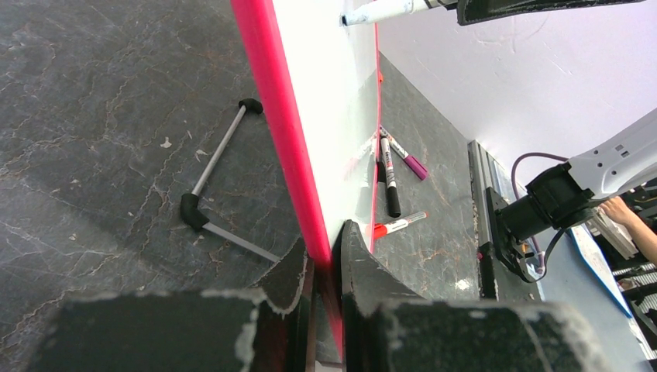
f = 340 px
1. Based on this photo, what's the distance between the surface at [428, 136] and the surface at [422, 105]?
12.0 centimeters
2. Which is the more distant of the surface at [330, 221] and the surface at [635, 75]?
the surface at [635, 75]
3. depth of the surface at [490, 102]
76.1 centimeters
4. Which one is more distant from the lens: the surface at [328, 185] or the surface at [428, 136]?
the surface at [428, 136]
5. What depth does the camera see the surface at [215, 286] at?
20.4 centimeters
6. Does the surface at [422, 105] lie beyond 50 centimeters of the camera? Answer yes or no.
yes
